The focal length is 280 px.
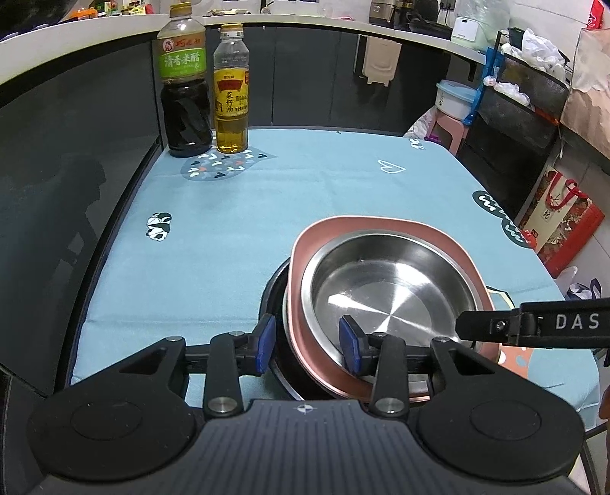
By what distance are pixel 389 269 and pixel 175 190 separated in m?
0.297

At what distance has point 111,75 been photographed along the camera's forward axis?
1.191 ft

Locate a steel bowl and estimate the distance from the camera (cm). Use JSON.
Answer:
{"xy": [388, 289], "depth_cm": 19.3}

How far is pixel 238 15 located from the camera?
99.0cm

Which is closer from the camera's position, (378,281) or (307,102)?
(378,281)

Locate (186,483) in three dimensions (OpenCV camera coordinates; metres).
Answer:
(-0.021, 0.041, 0.035)

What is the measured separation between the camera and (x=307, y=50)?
119.3cm

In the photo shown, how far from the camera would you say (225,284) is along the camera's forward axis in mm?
256

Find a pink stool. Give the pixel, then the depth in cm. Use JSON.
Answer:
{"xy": [446, 126], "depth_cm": 105.8}

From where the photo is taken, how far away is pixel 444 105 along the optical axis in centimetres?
102.1

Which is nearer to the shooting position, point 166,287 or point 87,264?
point 166,287

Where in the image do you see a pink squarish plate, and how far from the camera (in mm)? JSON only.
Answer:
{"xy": [305, 335], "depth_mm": 137}

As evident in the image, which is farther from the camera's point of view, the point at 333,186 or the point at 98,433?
the point at 333,186

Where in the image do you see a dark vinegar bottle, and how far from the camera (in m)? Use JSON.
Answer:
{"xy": [186, 83], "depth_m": 0.335}

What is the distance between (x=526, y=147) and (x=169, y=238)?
3.644 ft

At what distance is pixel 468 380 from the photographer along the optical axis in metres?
0.063

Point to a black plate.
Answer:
(275,300)

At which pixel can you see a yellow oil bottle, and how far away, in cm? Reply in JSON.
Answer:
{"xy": [231, 91], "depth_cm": 35.6}

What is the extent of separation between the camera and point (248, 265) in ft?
0.899

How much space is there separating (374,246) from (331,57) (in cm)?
146.7

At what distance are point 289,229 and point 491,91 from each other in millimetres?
978

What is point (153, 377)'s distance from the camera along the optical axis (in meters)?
0.066

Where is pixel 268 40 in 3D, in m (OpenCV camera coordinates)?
(-0.182, -1.076, 1.125)
